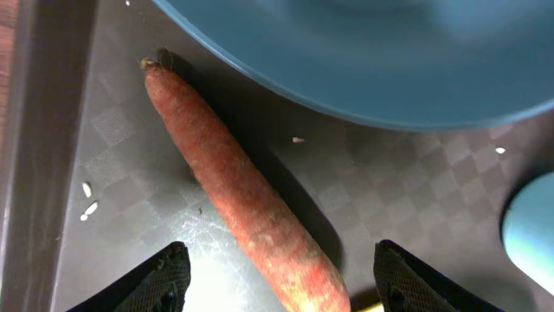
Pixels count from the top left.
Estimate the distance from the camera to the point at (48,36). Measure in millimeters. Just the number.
99
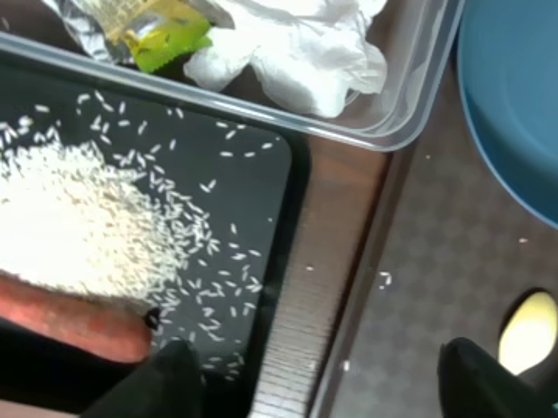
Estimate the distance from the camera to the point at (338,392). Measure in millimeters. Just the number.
327
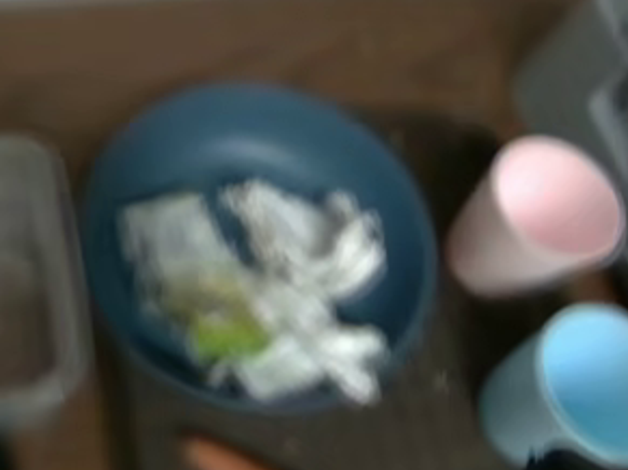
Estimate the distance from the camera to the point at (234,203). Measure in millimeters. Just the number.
423
